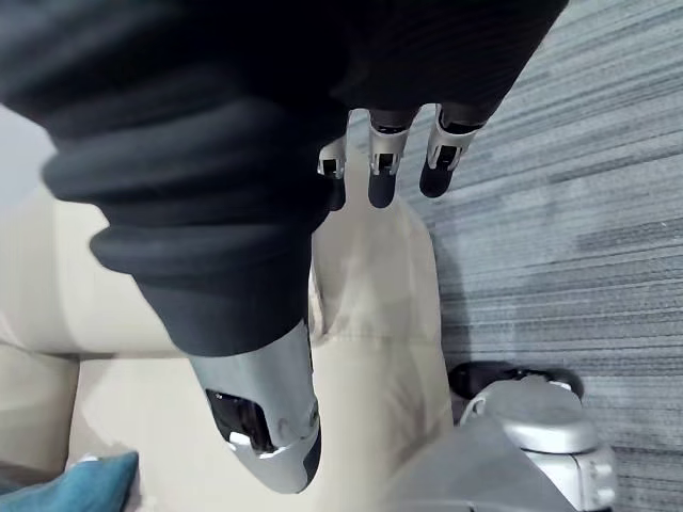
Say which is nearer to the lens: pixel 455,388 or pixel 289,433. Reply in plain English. Pixel 289,433 is the nearer one.
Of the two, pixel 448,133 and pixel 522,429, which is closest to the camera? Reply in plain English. Pretty sure it's pixel 448,133.
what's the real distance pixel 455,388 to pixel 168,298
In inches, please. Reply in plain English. Looks like 24.5 in.
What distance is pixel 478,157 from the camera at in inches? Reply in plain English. 25.3 in or so.
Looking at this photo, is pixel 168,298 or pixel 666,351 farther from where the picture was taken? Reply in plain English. Pixel 666,351, I'd say.
